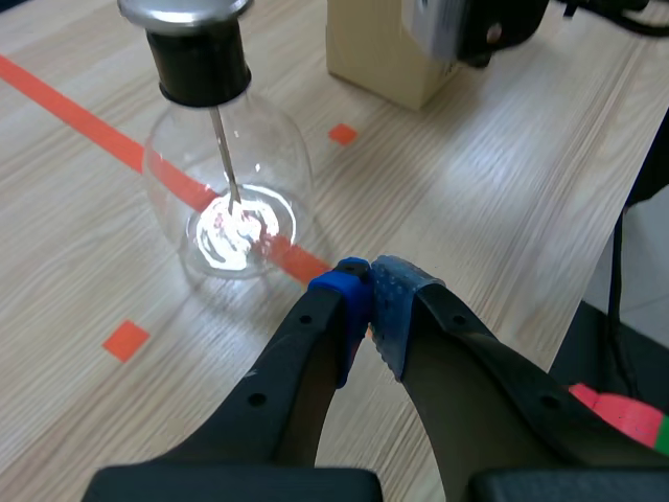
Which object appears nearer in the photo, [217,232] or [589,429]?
[589,429]

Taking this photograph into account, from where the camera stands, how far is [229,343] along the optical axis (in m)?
0.23

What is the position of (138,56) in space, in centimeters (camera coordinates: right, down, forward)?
(-18.1, -18.4, 36.9)

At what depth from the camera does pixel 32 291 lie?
9.77 inches

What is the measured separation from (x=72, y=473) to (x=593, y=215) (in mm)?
346

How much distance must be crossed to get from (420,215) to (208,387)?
0.17m

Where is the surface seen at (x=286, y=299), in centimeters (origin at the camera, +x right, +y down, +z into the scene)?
(-3.1, 2.4, 24.8)

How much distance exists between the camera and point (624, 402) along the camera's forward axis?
183 mm

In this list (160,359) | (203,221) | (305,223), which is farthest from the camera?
(305,223)

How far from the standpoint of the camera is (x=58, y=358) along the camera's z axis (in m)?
0.23

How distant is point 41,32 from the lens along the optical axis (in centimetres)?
38.6

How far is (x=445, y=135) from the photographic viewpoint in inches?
12.74

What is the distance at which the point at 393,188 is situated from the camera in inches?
11.61

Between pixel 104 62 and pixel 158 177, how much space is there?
0.843 feet

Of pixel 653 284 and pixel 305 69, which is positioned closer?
pixel 305 69

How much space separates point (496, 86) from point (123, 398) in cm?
36.5

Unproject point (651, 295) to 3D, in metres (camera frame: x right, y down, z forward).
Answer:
(0.708, 0.082, 0.921)

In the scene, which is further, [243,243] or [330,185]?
[330,185]

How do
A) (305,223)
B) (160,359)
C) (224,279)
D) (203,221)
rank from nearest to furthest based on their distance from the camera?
(203,221), (160,359), (224,279), (305,223)

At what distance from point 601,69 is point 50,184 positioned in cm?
46.8

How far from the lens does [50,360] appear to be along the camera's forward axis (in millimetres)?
227

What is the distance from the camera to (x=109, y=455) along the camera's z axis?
20.3cm

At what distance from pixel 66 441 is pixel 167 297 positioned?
0.289 ft
